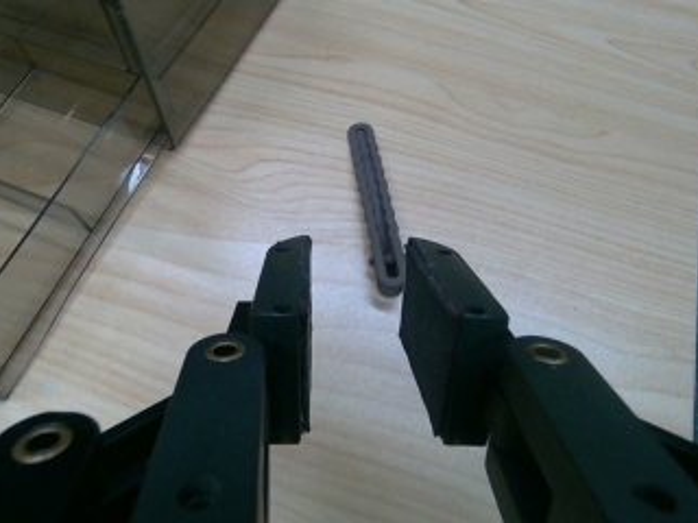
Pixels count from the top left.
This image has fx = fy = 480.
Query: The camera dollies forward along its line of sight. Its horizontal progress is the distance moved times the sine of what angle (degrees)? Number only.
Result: 26
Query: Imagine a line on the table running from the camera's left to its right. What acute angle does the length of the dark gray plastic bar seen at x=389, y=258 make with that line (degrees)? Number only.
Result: 83
